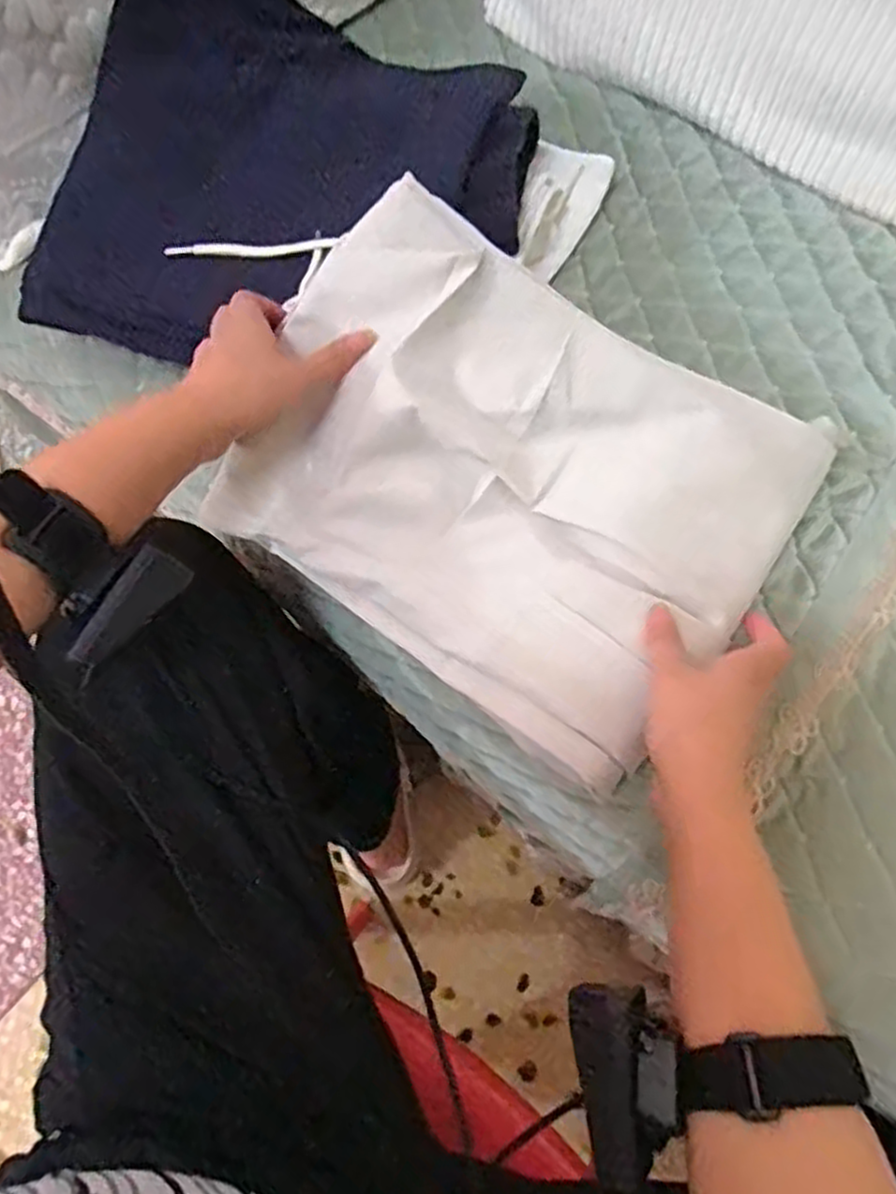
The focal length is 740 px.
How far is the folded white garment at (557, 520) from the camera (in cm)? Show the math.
Edge pixels: (285, 306), (759, 590)
Physical size: about 34.5 cm
Apparent size = sqrt((759 - 285)^2 + (590 - 306)^2) = 553 px
Depth = focal length * physical size / apparent size = 740 * 34.5 / 553 = 46.2 cm
